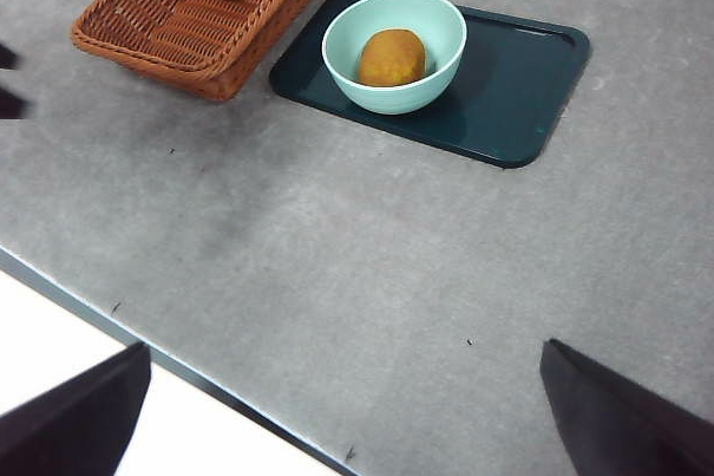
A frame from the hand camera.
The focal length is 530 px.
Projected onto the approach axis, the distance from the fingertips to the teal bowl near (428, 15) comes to 40.4 cm.
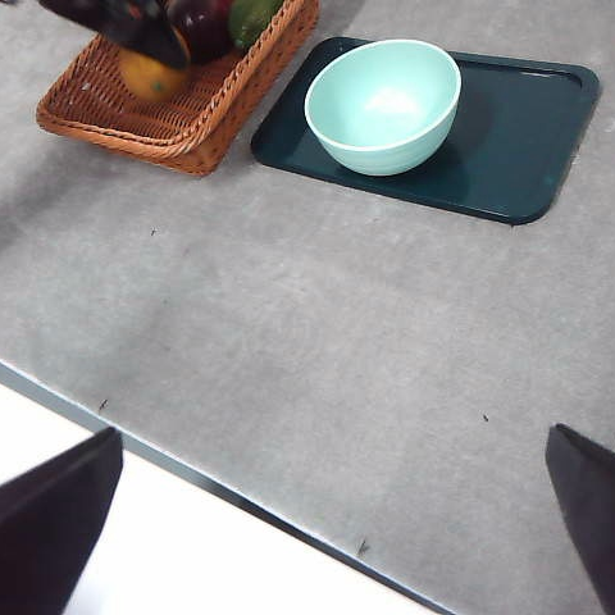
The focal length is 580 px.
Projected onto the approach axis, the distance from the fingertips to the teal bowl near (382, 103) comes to 42.0 cm.
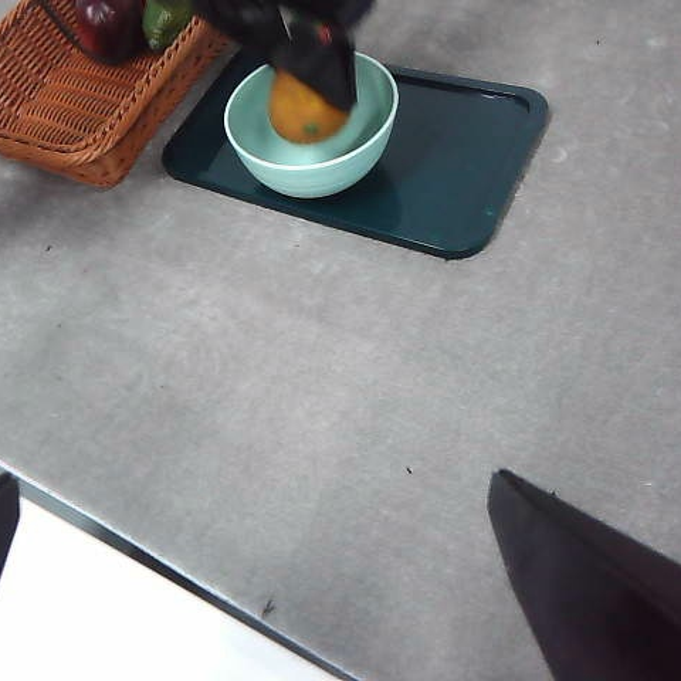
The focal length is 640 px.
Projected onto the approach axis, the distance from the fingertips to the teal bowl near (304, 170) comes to 32.6 cm.
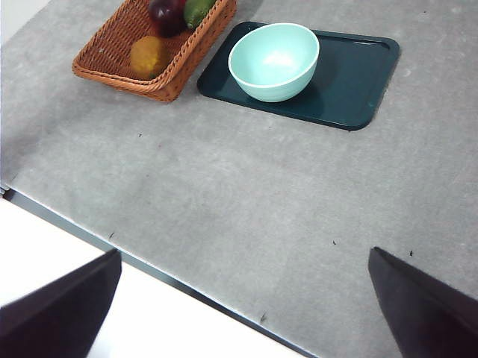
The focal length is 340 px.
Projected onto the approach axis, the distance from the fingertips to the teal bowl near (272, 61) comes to 42.0 cm.
